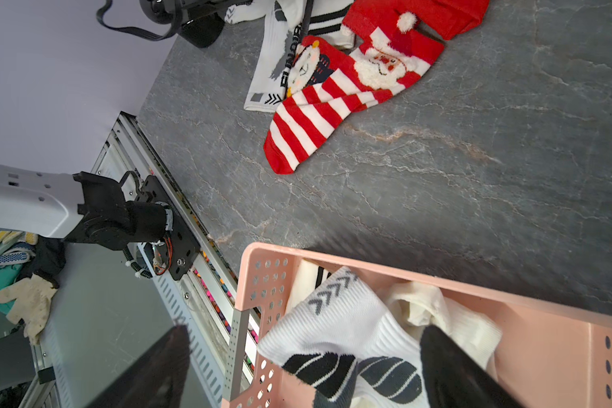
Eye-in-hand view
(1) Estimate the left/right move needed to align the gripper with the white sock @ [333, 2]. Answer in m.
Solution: 0.040 to the right
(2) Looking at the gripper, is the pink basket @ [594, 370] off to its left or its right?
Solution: right
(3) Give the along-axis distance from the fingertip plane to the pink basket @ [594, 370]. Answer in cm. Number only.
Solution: 6.1
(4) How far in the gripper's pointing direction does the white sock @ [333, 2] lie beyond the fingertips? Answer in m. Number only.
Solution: 0.369
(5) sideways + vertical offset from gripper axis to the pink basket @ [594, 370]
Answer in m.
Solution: 0.212 to the right and 0.110 down
